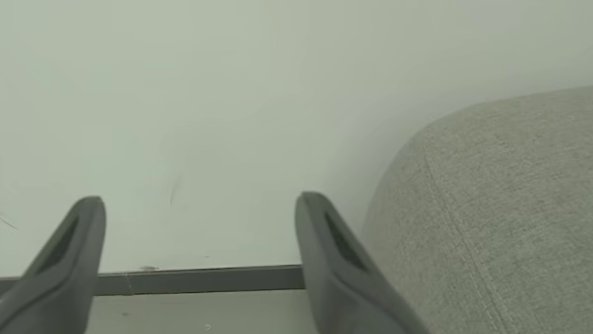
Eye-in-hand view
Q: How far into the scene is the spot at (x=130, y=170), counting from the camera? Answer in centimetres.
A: 53.8
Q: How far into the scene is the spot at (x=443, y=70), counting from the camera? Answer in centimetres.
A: 49.4
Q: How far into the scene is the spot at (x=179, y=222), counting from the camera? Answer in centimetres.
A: 59.1
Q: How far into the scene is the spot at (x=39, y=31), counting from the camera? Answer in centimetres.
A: 43.2
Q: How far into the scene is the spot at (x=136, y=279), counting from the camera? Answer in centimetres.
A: 64.5
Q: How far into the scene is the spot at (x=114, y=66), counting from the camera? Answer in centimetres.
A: 46.0
